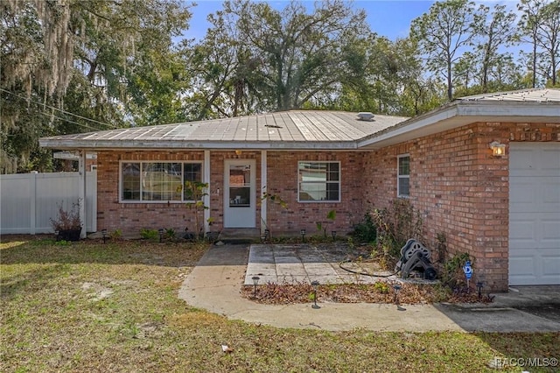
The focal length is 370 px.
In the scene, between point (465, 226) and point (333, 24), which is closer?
point (465, 226)

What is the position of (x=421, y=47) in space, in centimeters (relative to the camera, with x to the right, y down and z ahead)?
(990, -971, 2627)

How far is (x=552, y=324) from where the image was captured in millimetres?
4297

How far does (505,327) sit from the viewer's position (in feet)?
13.9

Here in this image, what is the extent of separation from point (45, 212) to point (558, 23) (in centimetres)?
2833

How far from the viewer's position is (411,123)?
602cm

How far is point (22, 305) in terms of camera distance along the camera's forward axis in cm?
505

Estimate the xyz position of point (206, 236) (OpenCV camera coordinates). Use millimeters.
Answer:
(-1958, 1332, 9930)

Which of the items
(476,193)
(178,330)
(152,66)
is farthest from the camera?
(152,66)

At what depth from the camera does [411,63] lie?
24.6 metres

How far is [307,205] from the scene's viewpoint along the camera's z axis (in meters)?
10.9

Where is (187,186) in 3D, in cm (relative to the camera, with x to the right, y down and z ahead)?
(-252, 1, 1023)

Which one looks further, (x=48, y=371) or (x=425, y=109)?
(x=425, y=109)

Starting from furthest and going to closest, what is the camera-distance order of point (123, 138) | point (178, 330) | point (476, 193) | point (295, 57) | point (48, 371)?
point (295, 57) > point (123, 138) > point (476, 193) > point (178, 330) > point (48, 371)

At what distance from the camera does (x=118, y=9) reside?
1454 cm

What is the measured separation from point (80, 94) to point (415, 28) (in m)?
22.0

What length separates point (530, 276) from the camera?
5.70 meters

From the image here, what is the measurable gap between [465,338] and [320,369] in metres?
1.71

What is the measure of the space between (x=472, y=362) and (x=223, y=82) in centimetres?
2340

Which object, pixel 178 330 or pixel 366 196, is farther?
pixel 366 196

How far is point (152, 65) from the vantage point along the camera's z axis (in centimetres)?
1894

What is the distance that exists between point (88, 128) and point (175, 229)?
9774 mm

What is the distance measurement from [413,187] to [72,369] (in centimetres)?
653
